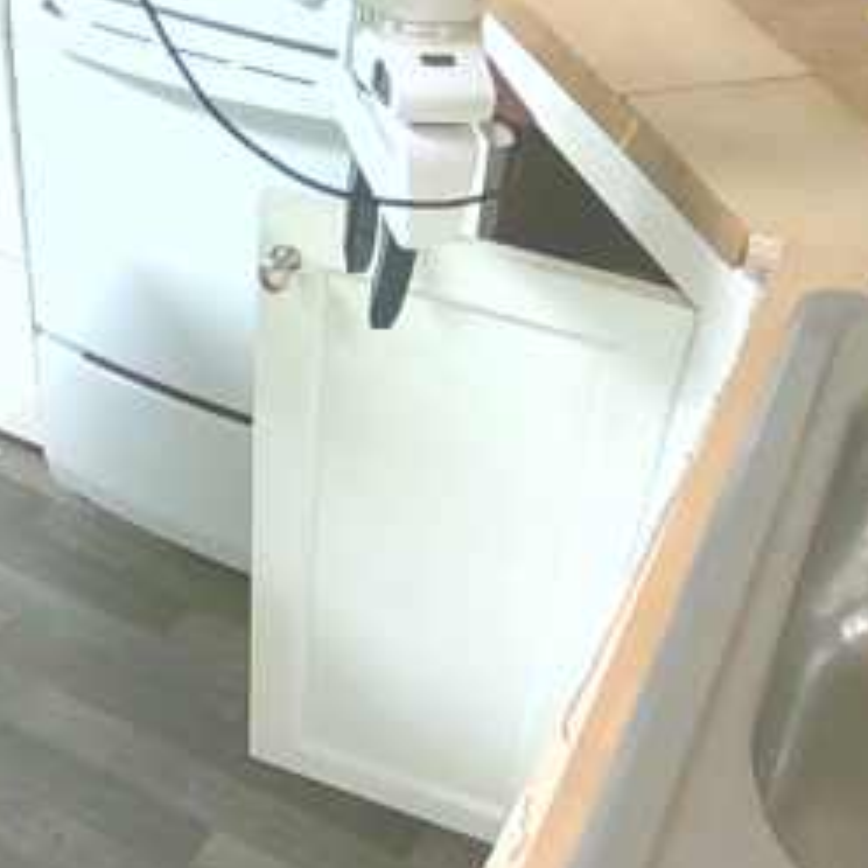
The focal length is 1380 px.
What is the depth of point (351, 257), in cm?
98.7
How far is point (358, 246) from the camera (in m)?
0.984
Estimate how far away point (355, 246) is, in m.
0.983
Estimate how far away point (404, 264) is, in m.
0.905
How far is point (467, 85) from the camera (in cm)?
80.4
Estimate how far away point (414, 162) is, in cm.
80.7
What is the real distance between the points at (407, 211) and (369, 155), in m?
0.093
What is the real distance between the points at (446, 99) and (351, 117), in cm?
15.1
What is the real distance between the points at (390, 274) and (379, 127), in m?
0.098
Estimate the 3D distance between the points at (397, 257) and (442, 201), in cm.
8.7
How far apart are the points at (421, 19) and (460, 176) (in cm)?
9.6
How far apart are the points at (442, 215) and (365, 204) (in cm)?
14.6
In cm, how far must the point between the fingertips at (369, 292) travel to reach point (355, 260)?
3.2
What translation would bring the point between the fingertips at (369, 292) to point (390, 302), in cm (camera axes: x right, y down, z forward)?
1.2, 0.8, -4.1
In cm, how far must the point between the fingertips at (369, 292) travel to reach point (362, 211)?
5.7
